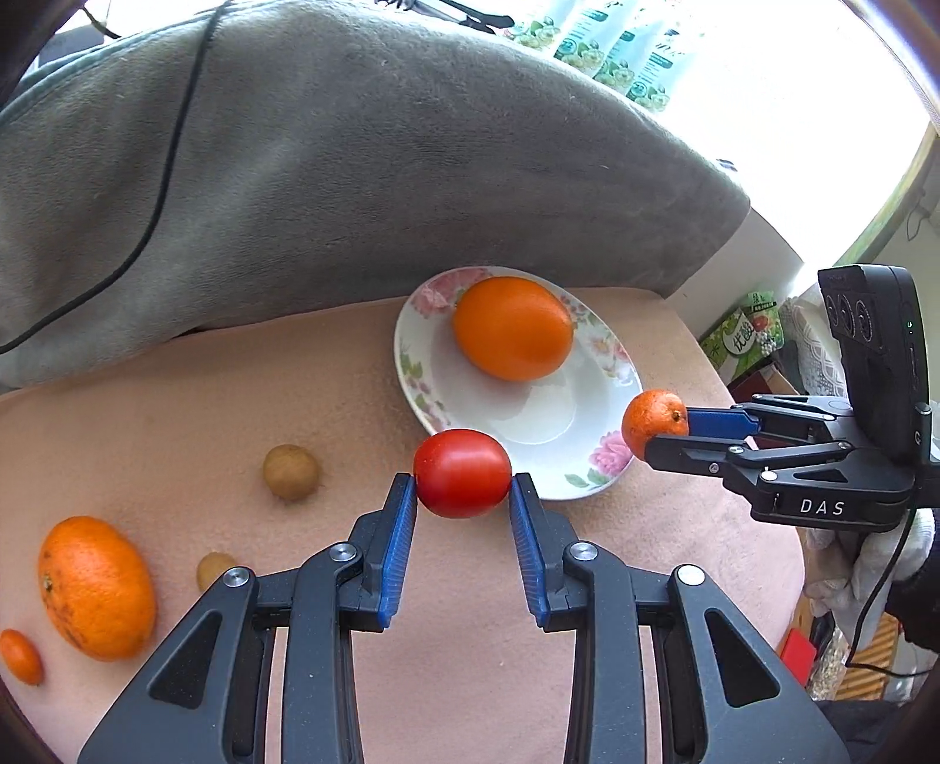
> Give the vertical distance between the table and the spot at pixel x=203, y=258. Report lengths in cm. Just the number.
7.6
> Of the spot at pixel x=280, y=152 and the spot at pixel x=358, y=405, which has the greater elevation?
spot at pixel x=280, y=152
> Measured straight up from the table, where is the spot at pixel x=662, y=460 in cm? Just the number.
7.3
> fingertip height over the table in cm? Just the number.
6.2
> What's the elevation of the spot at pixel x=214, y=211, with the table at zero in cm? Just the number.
9.7
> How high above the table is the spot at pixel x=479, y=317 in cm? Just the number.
4.3
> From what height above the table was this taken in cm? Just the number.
18.5
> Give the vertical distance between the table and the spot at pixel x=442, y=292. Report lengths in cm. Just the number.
2.2
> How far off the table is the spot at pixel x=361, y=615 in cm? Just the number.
10.3
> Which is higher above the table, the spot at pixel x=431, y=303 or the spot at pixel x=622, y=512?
spot at pixel x=431, y=303
